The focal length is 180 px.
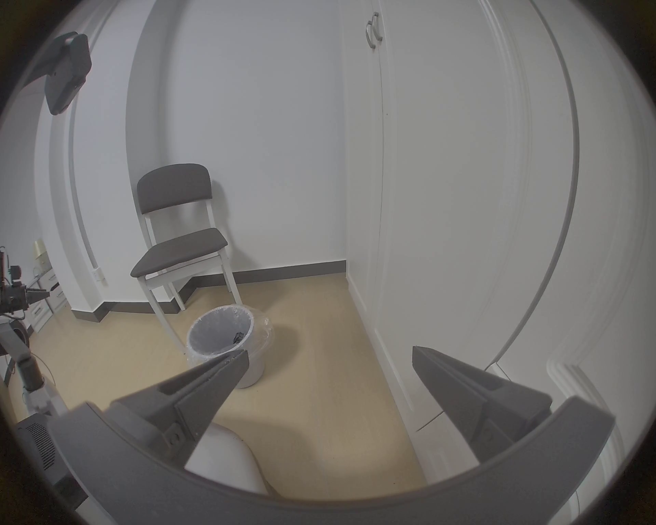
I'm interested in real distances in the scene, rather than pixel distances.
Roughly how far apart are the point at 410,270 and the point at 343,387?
0.473 m

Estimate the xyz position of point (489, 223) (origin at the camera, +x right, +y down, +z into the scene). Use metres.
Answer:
(0.197, -0.048, 0.168)

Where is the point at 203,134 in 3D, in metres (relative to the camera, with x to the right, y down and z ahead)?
(-0.691, -0.710, 0.710)

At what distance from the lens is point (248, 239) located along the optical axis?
40.85 inches

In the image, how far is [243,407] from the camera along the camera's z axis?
0.459 meters

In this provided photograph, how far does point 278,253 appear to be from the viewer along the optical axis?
3.651 ft

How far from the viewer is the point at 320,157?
890mm

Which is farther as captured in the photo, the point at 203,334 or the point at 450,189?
the point at 203,334

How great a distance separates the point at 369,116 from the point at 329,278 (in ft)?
3.069

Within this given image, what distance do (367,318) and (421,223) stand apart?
0.455 m

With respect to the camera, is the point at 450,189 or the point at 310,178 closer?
the point at 450,189

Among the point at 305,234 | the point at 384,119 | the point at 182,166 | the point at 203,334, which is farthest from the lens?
the point at 305,234

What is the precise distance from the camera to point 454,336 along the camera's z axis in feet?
0.784

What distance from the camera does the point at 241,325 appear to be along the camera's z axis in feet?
1.882

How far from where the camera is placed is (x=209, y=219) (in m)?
0.847

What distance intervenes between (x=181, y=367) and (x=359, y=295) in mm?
854

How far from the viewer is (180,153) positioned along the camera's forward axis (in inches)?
28.57

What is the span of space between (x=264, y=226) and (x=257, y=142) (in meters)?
0.480

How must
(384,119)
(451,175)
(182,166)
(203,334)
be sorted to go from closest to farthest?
(451,175) < (384,119) < (203,334) < (182,166)

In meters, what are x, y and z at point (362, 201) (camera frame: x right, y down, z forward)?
(0.118, -0.214, 0.595)

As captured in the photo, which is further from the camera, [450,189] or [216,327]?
[216,327]

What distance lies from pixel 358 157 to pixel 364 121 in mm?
127

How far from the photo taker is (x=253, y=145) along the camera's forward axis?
802 millimetres
